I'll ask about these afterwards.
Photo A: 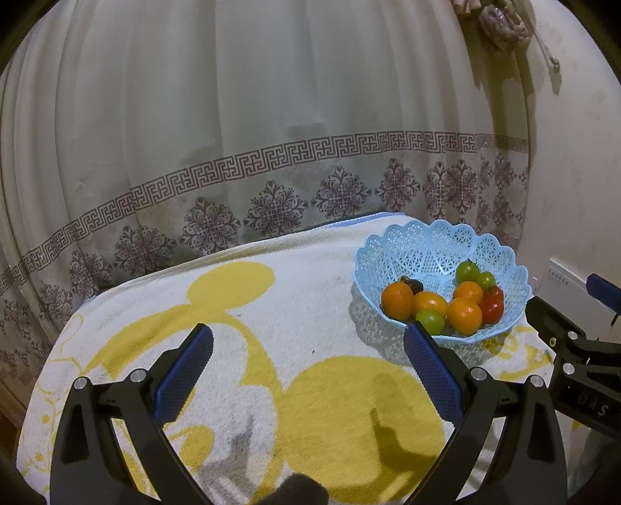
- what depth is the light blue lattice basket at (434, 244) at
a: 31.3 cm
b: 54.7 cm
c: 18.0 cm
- a
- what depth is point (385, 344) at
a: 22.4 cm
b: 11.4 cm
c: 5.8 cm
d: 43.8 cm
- a
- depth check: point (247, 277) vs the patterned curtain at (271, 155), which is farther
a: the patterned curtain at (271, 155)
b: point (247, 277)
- a
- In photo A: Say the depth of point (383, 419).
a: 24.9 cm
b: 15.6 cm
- b
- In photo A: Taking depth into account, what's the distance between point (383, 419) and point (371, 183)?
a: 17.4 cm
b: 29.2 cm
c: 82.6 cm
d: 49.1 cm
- d
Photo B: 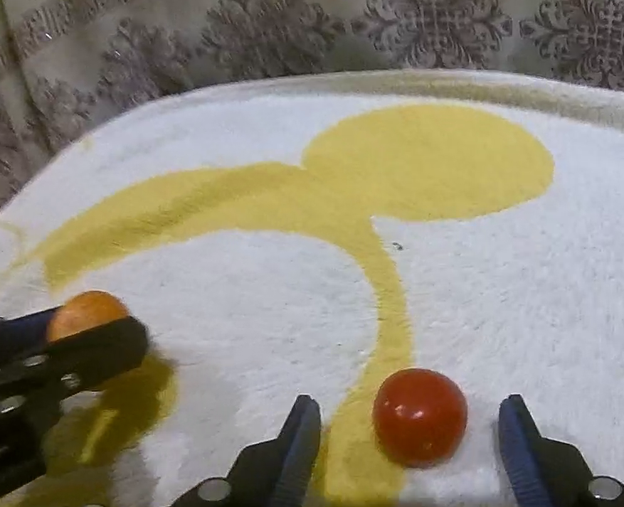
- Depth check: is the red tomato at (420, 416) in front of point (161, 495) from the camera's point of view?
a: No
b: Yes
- b
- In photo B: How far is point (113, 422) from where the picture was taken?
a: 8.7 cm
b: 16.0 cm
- b
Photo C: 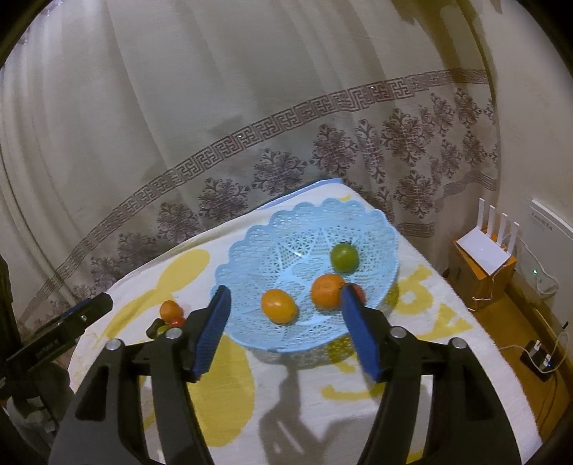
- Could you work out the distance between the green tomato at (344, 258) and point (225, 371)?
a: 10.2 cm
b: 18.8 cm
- b
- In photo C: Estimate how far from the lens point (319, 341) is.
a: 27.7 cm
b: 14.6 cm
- b
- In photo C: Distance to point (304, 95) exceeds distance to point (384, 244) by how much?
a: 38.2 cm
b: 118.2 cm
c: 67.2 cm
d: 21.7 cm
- d
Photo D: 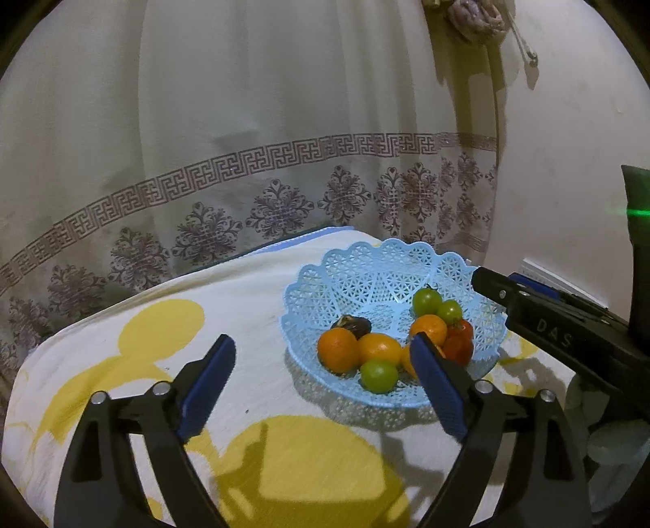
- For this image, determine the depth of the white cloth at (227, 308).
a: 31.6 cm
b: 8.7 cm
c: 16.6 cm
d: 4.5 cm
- a
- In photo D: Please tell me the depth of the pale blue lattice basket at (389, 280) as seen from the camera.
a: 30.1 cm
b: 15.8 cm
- a
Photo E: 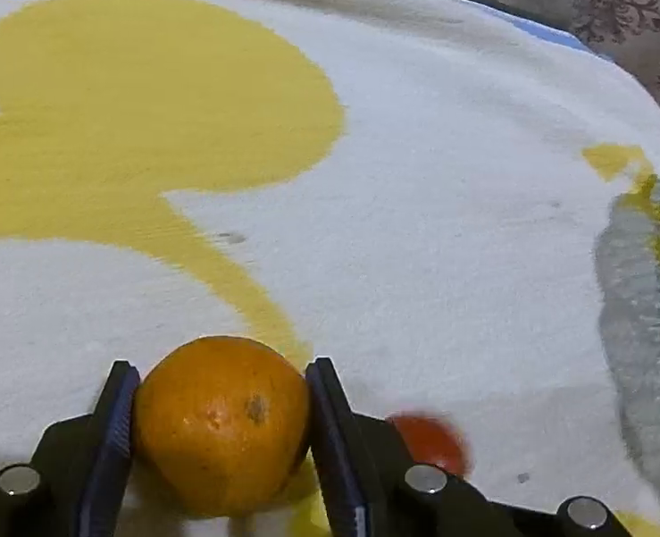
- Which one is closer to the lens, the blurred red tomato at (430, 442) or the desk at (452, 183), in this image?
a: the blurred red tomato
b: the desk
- a
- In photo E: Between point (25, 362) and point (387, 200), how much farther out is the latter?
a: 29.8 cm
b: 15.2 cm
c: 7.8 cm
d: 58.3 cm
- c
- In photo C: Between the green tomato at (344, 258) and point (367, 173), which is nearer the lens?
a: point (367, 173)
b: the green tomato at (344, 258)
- b
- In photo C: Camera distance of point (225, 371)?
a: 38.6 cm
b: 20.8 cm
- b
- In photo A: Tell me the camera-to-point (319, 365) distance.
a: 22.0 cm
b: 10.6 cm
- a
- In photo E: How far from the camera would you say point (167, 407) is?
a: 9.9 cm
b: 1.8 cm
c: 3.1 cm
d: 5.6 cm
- a
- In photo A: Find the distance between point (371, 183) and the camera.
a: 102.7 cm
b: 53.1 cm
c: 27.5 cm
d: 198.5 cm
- b
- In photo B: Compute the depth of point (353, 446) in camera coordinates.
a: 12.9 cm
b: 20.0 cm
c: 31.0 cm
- a
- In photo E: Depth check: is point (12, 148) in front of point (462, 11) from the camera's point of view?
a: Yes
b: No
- a
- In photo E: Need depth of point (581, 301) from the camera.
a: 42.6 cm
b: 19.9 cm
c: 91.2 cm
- b
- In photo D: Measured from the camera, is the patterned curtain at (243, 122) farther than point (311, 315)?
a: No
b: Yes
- b
